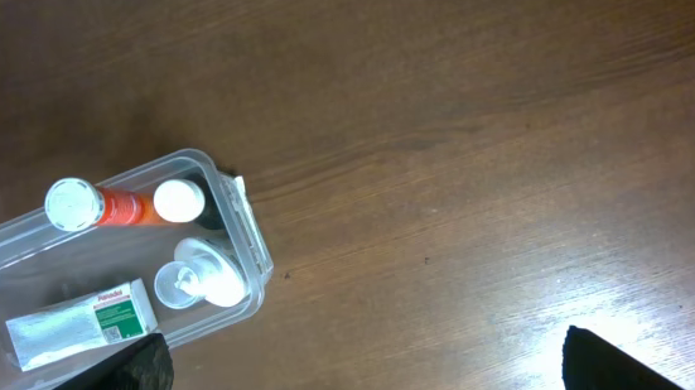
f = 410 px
measured fingertip distance to the white cap at (179, 200) (mm) = 225
